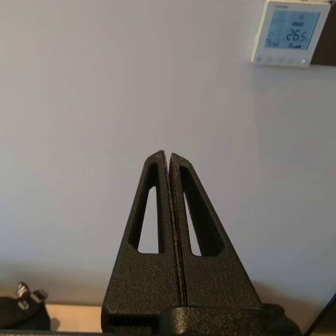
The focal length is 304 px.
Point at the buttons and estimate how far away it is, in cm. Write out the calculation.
Position in the image: (280, 60)
Edge pixels: (254, 58), (309, 62)
Span in the image = sqrt((309 - 254)**2 + (62 - 58)**2) = 55 px
Actual span ~ 8.2 cm
Distance = focal length * actual span / span in the image = 304 * 8.2 / 55 = 45.3 cm
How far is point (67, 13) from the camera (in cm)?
42.2
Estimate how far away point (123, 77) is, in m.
0.477
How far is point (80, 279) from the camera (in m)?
0.780
